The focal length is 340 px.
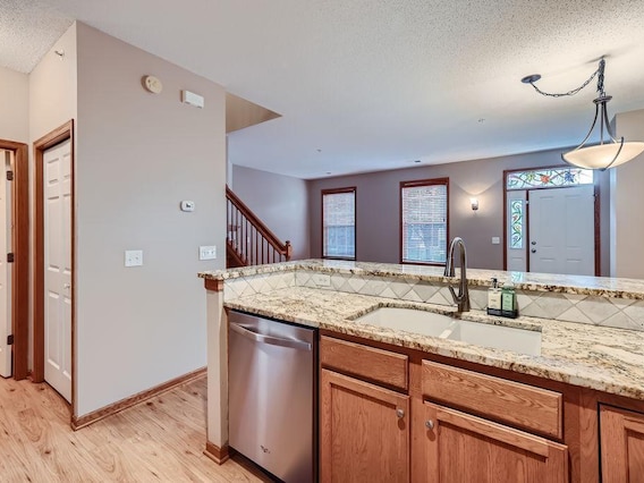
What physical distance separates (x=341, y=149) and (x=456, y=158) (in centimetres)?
228

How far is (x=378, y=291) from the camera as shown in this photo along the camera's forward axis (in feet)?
6.66

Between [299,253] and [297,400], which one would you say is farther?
[299,253]

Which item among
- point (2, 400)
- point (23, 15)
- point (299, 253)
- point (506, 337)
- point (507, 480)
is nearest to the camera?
point (507, 480)

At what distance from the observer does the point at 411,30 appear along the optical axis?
2.31m

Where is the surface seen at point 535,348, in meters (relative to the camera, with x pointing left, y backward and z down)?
(-0.91, -1.44, 0.46)

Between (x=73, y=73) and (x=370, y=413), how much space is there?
2.76 meters

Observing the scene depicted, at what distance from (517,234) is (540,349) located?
546 centimetres

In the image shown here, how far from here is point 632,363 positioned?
103 cm

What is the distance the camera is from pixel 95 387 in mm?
2329

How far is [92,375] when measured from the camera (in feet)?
7.58

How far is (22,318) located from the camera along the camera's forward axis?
2.92 m

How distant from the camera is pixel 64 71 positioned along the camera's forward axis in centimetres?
238

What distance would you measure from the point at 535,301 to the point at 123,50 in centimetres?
307

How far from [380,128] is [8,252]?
4133 mm

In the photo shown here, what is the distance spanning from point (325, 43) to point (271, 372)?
2.25 metres

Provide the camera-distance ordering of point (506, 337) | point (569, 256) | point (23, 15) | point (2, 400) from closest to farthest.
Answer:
point (506, 337) → point (23, 15) → point (2, 400) → point (569, 256)

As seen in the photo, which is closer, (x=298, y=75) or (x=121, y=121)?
(x=121, y=121)

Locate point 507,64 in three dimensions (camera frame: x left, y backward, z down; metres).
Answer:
(-1.51, -2.76, -1.45)

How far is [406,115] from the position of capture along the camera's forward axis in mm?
3946

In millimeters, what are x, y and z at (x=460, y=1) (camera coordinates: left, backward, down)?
(-838, -2036, -1445)

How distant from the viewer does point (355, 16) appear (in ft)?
7.10

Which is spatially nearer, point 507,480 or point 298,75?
point 507,480
